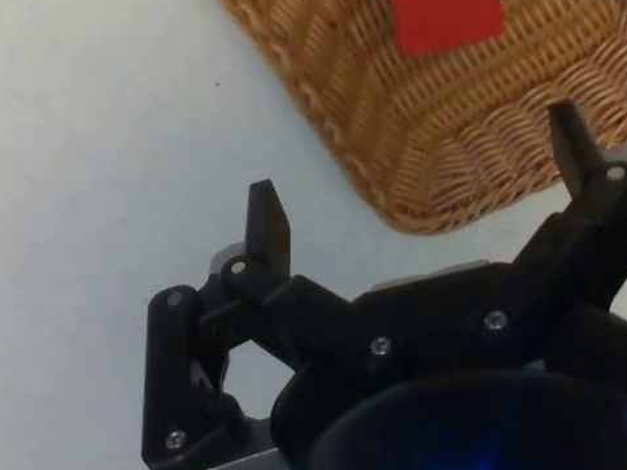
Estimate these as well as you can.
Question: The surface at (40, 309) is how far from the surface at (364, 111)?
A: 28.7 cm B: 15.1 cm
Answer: A

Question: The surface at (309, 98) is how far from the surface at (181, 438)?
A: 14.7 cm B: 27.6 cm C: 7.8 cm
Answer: B

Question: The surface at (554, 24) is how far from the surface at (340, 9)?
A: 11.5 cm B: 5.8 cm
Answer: A

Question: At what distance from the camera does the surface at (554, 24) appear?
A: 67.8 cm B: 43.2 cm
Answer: B

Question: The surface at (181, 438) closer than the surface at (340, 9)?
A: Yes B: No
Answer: A

